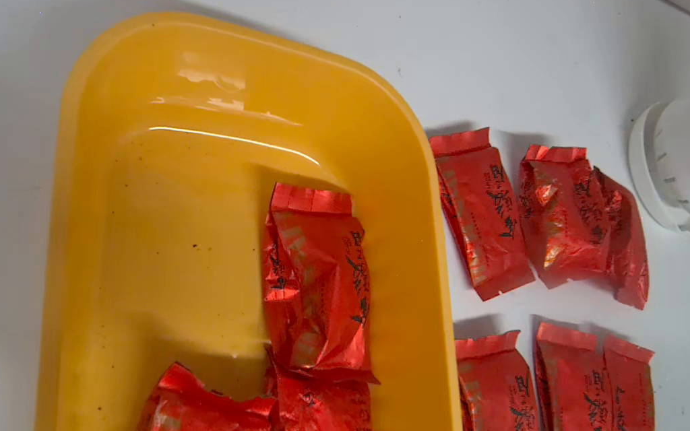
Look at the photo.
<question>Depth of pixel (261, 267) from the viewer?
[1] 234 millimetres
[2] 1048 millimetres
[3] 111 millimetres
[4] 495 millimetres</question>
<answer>1</answer>
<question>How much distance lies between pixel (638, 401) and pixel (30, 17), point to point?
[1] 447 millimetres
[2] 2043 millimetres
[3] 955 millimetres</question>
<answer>1</answer>
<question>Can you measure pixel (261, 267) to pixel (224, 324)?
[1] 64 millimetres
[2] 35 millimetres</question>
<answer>2</answer>
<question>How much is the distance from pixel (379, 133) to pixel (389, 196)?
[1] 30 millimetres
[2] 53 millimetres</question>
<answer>1</answer>
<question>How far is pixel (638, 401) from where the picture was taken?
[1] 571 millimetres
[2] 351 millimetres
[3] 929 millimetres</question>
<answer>2</answer>
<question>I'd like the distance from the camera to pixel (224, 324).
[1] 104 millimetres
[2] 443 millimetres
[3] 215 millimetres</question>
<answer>3</answer>
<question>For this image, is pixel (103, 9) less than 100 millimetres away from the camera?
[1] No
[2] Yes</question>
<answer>1</answer>
